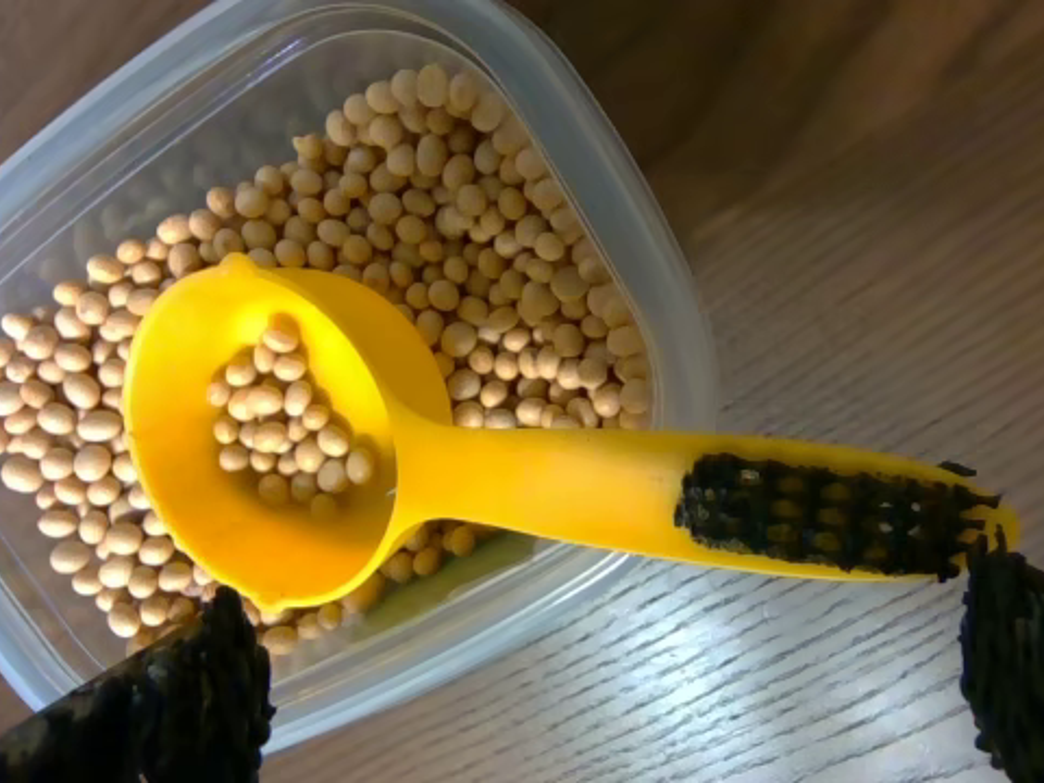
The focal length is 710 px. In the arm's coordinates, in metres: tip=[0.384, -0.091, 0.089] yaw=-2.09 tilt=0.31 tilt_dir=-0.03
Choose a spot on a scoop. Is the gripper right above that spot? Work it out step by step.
Scoop: at (549, 490)
Going straight down, the gripper lands at: (613, 558)
Gap right in the picture: about -0.010 m
Gap up in the picture: about 0.014 m
Picture right, in the arm's axes = (cos(yaw), sin(yaw)) = (cos(-2.09), sin(-2.09)) = (-0.496, -0.868)
Picture up, in the arm's axes = (-sin(yaw), cos(yaw)) = (0.868, -0.496)
Move = gap right * picture right + gap up * picture up = -0.010 * (-0.496, -0.868) + 0.014 * (0.868, -0.496) = (0.017, 0.002) m
Target = tip + move = (0.384, -0.091) + (0.017, 0.002) = (0.401, -0.089) m
Length of the move = sqrt(0.017^2 + 0.002^2) = 0.017 m
Lined up (within 0.02 m)? 0.017 < 0.02, so yes
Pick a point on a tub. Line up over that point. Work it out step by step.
Tub: at (647, 259)
Going straight down, the gripper lands at: (613, 558)
Gap right in the picture: about 0.005 m
Gap up in the picture: about 0.052 m
Picture right, in the arm's axes = (cos(yaw), sin(yaw)) = (cos(-2.09), sin(-2.09)) = (-0.496, -0.868)
Picture up, in the arm's axes = (-sin(yaw), cos(yaw)) = (0.868, -0.496)
Move = gap right * picture right + gap up * picture up = 0.005 * (-0.496, -0.868) + 0.052 * (0.868, -0.496) = (0.043, -0.030) m
Target = tip + move = (0.384, -0.091) + (0.043, -0.030) = (0.427, -0.121) m
Length of the move = sqrt(0.043^2 + (-0.030)^2) = 0.052 m
Lined up already (within 0.02 m)? 0.052 >= 0.02, so no
